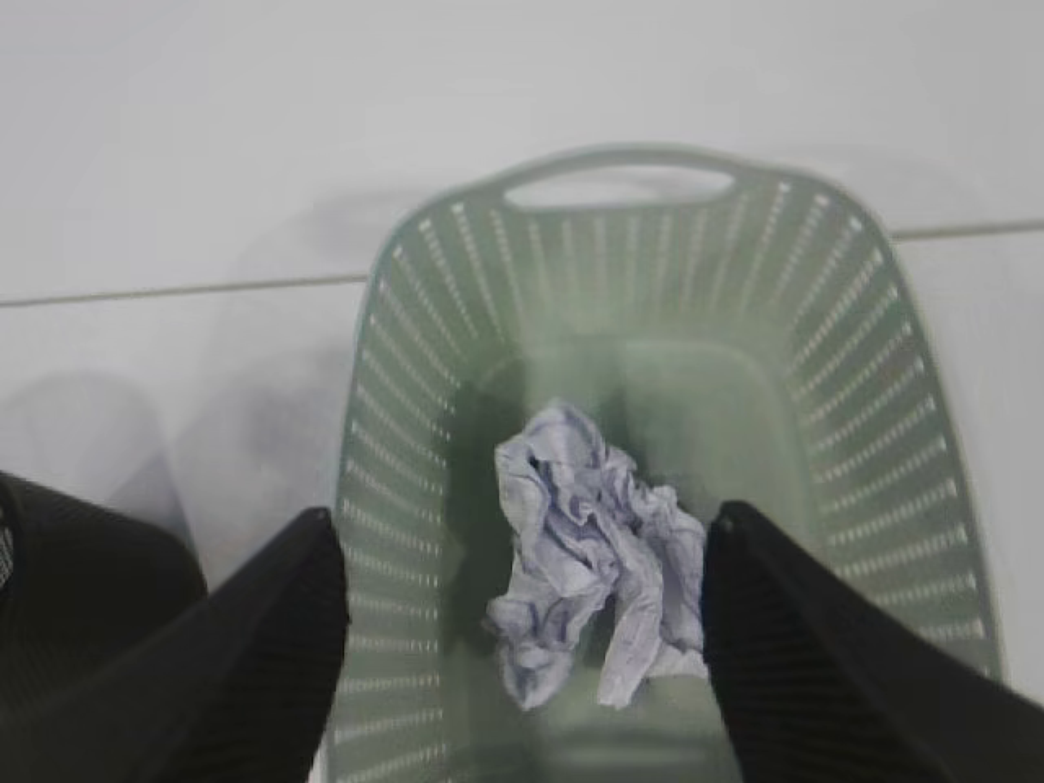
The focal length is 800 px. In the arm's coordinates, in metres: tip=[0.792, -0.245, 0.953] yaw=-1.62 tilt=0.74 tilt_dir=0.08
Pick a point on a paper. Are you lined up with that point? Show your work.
Paper: pixel (591, 557)
Going straight down, the gripper lands at: (558, 570)
Gap right in the image ≈ 0.010 m
Gap up in the image ≈ 0.004 m
Image right, in the arm's axes = (cos(yaw), sin(yaw)) = (cos(-1.62), sin(-1.62)) = (-0.049, -0.999)
Image up, in the arm's axes = (-sin(yaw), cos(yaw)) = (0.999, -0.049)
Move = gap right × image right + gap up × image up = 0.010 × (-0.049, -0.999) + 0.004 × (0.999, -0.049) = (0.004, -0.010) m
Goal = tip + move = (0.792, -0.245) + (0.004, -0.010) = (0.796, -0.255) m
Distance to move = √(0.004² + (-0.010)²) = 0.011 m
Lined up (within 0.02 m)? 0.011 < 0.02, so yes
